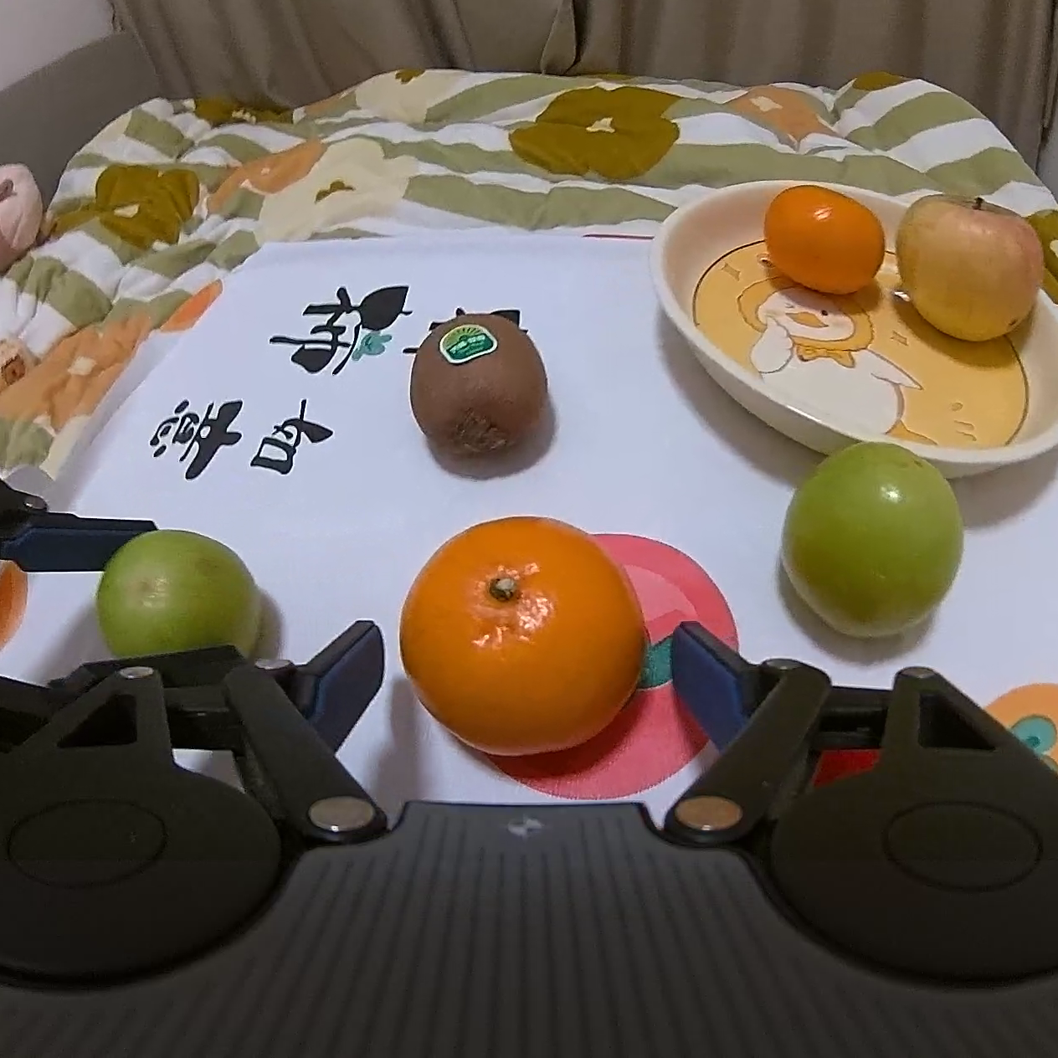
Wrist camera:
**In a left-right mirrored copy of the photo, which side of the kiwi is the apple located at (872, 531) on, left or right?**
left

**To pan the camera from the kiwi toward the apple, which way should it turn, left or right?**
right

